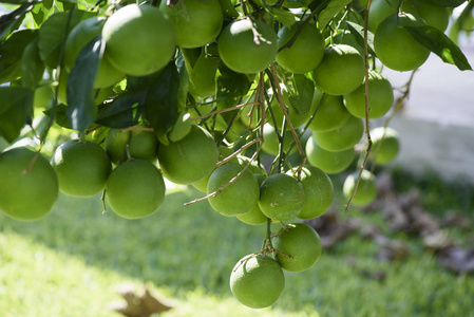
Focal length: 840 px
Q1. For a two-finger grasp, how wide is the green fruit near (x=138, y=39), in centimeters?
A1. 7.4 cm

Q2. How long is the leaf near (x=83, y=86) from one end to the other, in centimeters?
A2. 9.3 cm

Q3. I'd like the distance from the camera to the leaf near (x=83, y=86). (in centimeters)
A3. 83.1 cm

